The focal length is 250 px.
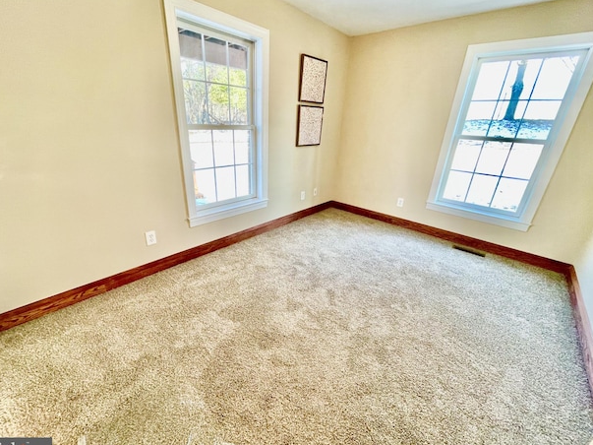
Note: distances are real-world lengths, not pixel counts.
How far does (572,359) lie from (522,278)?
1000 millimetres

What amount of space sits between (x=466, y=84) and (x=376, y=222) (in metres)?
1.81

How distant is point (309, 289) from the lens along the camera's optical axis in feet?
6.68

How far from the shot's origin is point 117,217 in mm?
1822

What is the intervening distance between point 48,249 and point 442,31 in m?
3.97

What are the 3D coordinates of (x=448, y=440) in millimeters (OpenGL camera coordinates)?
(658, -944, -1082)

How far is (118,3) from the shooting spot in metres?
1.54

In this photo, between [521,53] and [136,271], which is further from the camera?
[521,53]

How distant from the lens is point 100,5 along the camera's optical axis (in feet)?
4.87

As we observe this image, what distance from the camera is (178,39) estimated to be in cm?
186

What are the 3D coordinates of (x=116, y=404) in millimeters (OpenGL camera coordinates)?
(-838, -845, -1124)

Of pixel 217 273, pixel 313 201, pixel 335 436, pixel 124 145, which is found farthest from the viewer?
pixel 313 201

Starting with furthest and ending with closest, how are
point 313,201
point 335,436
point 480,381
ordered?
1. point 313,201
2. point 480,381
3. point 335,436

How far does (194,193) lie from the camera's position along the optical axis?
7.31 feet

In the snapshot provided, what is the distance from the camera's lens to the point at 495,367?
145 centimetres

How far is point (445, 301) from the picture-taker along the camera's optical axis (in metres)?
1.99

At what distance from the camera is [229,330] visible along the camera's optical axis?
1594 mm

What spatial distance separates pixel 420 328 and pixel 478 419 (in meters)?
0.57

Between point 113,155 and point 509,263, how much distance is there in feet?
12.1

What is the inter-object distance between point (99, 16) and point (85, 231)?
1351mm

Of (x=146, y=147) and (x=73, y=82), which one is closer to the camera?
(x=73, y=82)

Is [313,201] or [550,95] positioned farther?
[313,201]

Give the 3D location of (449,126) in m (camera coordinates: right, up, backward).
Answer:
(1.70, 1.06, -2.85)
